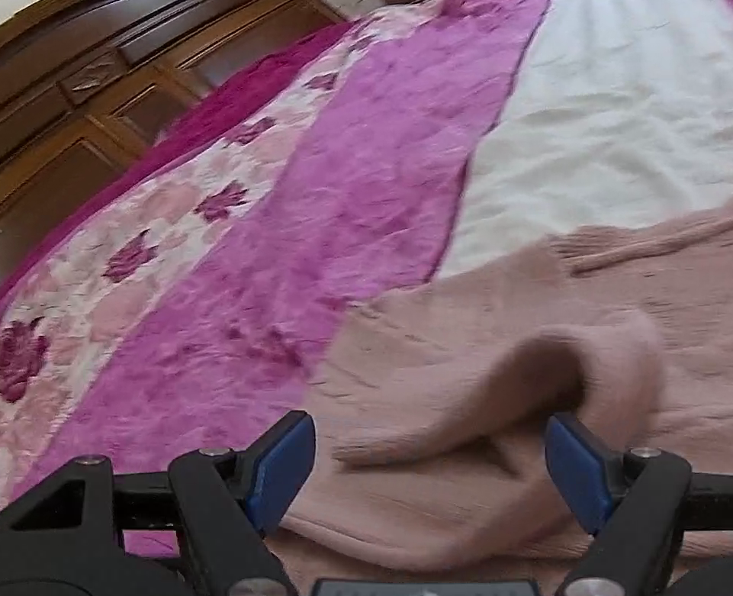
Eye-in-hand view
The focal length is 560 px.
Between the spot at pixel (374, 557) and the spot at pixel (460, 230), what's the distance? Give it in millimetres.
299 mm or so.
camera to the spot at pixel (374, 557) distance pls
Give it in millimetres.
Roughly 233 mm.
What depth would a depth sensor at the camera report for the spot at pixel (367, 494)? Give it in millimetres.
266 mm.
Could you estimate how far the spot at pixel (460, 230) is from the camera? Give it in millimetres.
The camera is 467 mm from the spot at pixel (460, 230).
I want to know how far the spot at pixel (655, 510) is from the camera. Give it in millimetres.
Maybe 69 mm.
